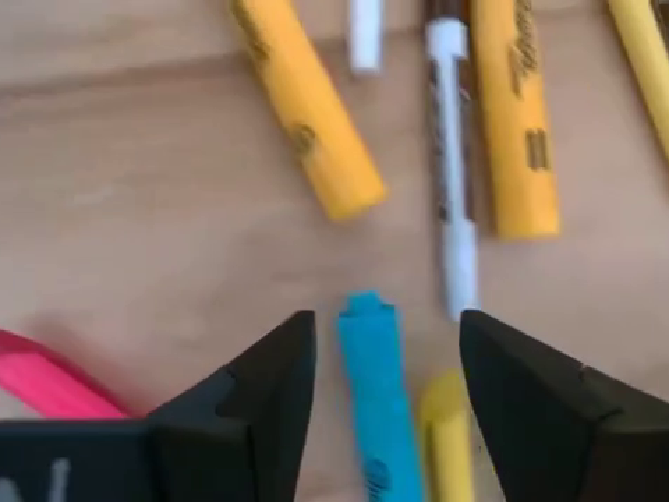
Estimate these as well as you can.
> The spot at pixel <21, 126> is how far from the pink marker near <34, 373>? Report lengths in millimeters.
Around 70 mm, point to point.
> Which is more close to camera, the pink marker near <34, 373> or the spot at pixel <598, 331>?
Pretty sure it's the pink marker near <34, 373>.
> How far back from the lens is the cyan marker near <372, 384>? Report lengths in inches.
About 5.1 in from the camera.
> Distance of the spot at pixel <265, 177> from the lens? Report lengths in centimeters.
It's roughly 13.7 cm from the lens.
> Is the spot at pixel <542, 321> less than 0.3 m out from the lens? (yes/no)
Yes.
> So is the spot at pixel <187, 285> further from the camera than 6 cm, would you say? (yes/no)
Yes.
